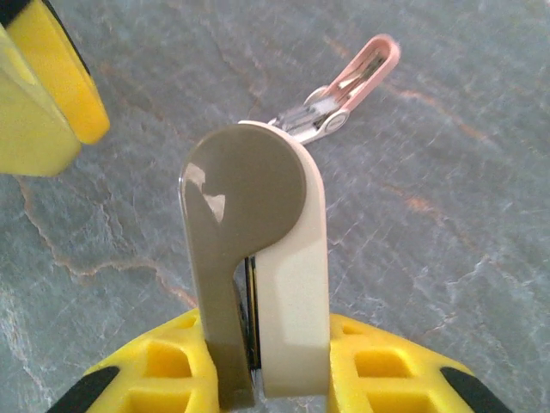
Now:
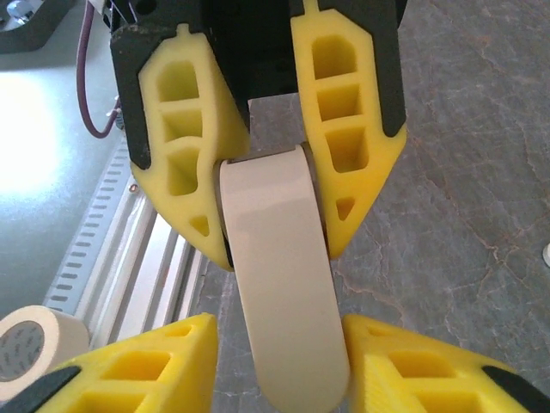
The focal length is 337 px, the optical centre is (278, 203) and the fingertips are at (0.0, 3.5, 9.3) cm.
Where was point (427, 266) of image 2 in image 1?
[164, 201]
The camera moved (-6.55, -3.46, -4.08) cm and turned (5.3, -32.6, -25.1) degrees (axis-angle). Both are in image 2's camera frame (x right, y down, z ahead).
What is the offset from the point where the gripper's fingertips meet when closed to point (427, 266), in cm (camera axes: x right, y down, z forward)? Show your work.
Same point in image 1: (164, 201)
Lens distortion: small
Corrected for the turn = (164, 201) rotated by (-5.3, 32.6, 25.1) degrees = (360, 227)
Shift in x = 360 - 427 = -67 px
Pixels from centre = 360 - 278 = 82 px
Depth = (focal length · move right - pixels from centre · move ahead) / shift = (337 · (-6.55) - 82 · (-4.08)) / (-67) = (-2207.35 - (-334.56)) / (-67) = -1872.79 / (-67) = 28.0 cm
Right of the camera = (x - centre x) · depth / focal length = (427 - 278) · 28.0 / 337 = 12.4 cm
Down from the camera = (y - centre y) · depth / focal length = (266 - 203) · 28.0 / 337 = 5.2 cm
From the fingertips = (right, down, depth) - fingertips = (12.4, 5.2, 28.0) - (0.0, 3.5, 9.3) = (12.4, 1.7, 18.7) cm
Between the fingers? no
